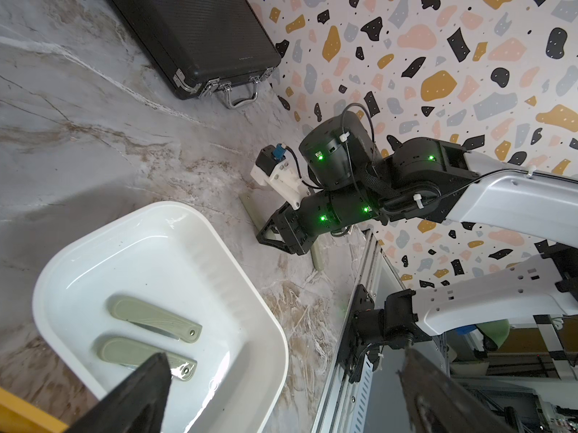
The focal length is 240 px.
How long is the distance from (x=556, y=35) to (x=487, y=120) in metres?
0.144

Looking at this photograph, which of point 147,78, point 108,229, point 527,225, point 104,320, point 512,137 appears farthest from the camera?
point 512,137

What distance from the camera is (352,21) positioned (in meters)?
0.542

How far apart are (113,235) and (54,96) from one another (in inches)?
6.96

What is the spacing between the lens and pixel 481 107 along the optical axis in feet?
1.728

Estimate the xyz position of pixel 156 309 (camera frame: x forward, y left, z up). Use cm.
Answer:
(25.9, 14.4, -9.5)

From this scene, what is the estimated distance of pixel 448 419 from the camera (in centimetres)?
6.5

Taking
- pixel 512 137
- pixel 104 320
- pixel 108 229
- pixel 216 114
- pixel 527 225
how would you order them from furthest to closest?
pixel 512 137 > pixel 216 114 > pixel 527 225 > pixel 104 320 > pixel 108 229

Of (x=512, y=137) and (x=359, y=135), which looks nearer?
(x=359, y=135)

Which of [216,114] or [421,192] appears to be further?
[216,114]

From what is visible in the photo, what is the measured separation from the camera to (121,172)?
295 millimetres

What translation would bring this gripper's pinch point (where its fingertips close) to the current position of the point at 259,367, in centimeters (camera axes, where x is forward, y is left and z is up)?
(21.6, 3.8, -13.0)

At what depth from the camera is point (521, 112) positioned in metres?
0.508

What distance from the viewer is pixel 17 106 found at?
24.6 centimetres

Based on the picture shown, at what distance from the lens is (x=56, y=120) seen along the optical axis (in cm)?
26.6

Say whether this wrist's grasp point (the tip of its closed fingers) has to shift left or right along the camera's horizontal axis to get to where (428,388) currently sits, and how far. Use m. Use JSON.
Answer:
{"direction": "right", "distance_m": 0.044}

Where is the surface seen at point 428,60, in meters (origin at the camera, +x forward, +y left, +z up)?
(0.523, -0.292, 0.304)

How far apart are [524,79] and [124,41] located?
0.704m

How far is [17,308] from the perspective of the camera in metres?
0.199

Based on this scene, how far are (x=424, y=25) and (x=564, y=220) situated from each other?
17.25 inches

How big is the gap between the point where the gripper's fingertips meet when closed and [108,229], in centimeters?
19.9

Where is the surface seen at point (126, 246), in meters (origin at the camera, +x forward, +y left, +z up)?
(0.267, 0.181, -0.032)

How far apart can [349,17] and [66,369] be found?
0.702 metres

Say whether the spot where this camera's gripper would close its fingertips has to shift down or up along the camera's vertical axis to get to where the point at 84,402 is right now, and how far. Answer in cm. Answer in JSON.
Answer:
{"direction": "down", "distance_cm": 10.2}

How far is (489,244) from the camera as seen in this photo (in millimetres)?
641

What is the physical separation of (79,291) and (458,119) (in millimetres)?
714

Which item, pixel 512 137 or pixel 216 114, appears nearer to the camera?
pixel 216 114
